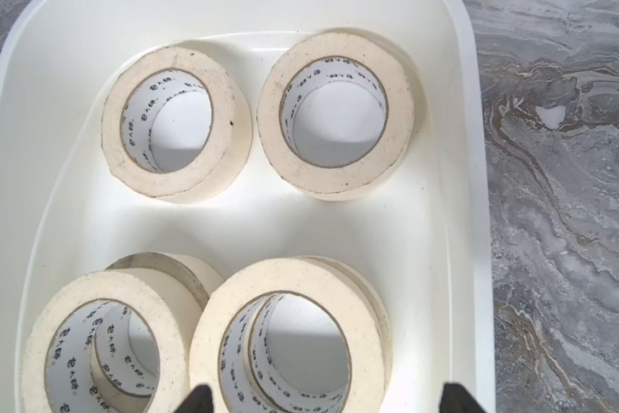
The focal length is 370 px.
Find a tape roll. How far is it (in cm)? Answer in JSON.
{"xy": [178, 176], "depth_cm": 28.6}
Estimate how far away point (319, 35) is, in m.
0.286
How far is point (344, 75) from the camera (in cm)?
30.3
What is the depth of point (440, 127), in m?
0.260
